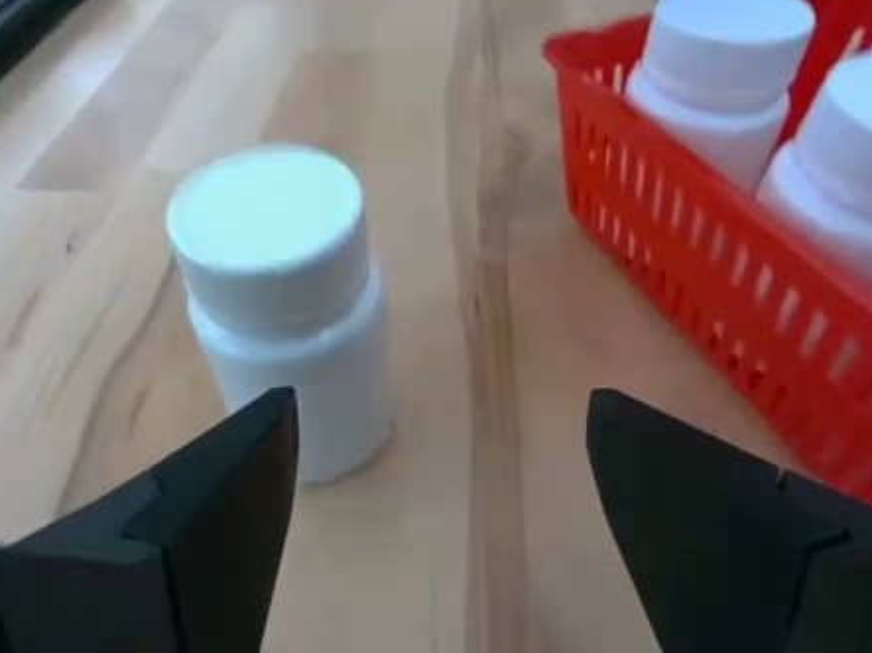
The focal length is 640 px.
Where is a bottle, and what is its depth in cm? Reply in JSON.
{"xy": [266, 211], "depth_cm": 11.2}
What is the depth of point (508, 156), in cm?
23.9
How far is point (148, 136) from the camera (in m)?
0.26
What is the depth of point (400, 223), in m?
0.22
